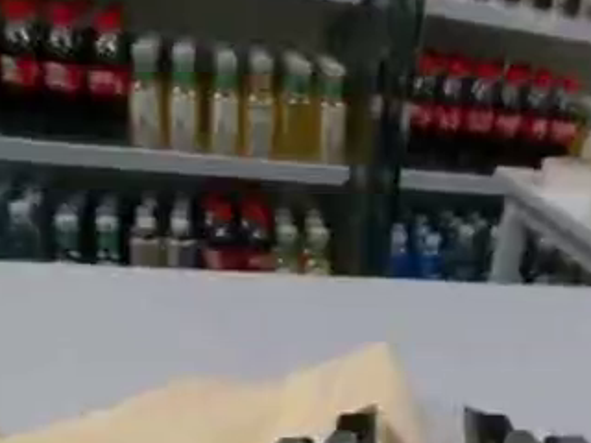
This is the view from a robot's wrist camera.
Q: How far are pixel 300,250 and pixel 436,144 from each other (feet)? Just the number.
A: 1.2
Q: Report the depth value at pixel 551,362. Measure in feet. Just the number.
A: 1.4
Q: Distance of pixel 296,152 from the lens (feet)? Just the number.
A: 4.2
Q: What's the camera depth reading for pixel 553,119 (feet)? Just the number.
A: 4.4
